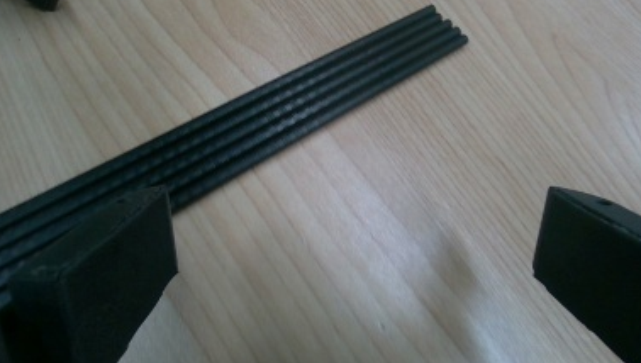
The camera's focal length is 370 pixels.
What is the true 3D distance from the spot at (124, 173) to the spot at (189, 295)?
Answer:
about 46 millimeters
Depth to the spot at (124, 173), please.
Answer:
about 122 millimeters
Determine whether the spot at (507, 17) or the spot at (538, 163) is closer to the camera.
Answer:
the spot at (538, 163)
